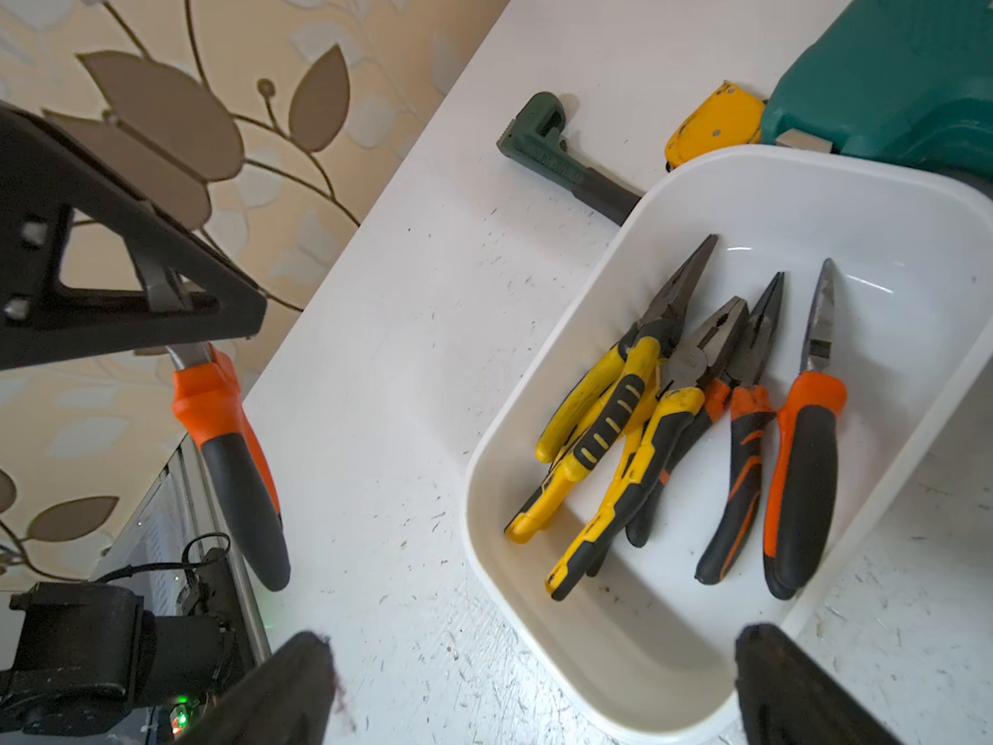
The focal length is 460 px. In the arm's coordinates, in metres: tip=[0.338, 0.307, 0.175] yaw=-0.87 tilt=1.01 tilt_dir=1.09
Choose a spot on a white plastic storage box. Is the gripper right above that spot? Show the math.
White plastic storage box: at (639, 714)
Where the gripper would land: (696, 643)
Gap right in the picture ≈ -0.017 m
Gap up in the picture ≈ -0.023 m
Picture right, in the arm's axes = (cos(yaw), sin(yaw)) = (cos(-0.87), sin(-0.87)) = (0.645, -0.764)
Picture up, in the arm's axes = (-sin(yaw), cos(yaw)) = (0.764, 0.645)
Move = gap right * picture right + gap up * picture up = -0.017 * (0.645, -0.764) + (-0.023) * (0.764, 0.645) = (-0.029, -0.002) m
Goal = tip + move = (0.338, 0.307) + (-0.029, -0.002) = (0.309, 0.305) m
Distance to move = sqrt((-0.029)^2 + (-0.002)^2) = 0.029 m
Lined up (within 0.02 m)? 0.029 >= 0.02, so no
